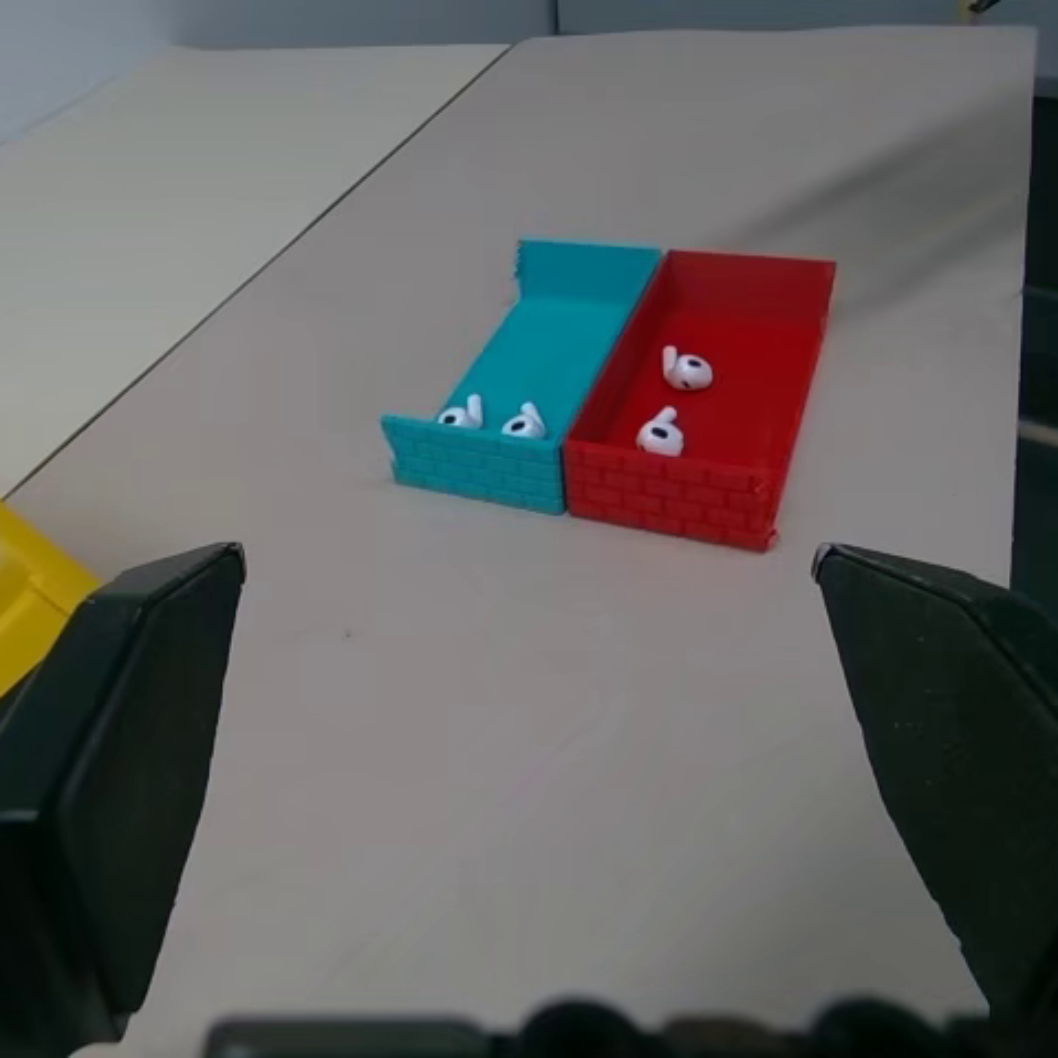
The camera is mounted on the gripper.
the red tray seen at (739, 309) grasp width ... 8 centimeters
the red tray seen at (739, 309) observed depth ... 38 centimeters
